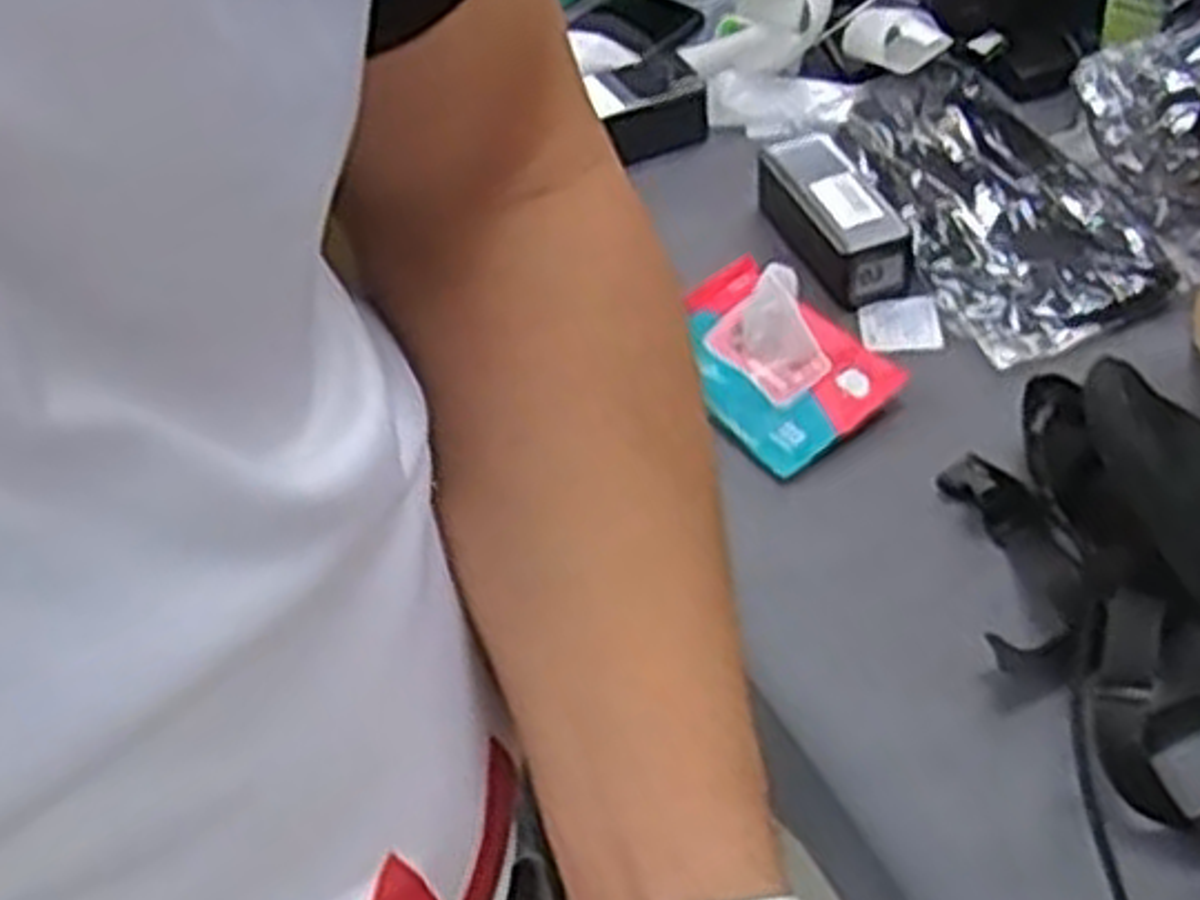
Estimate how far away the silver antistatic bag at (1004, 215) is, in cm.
95.8
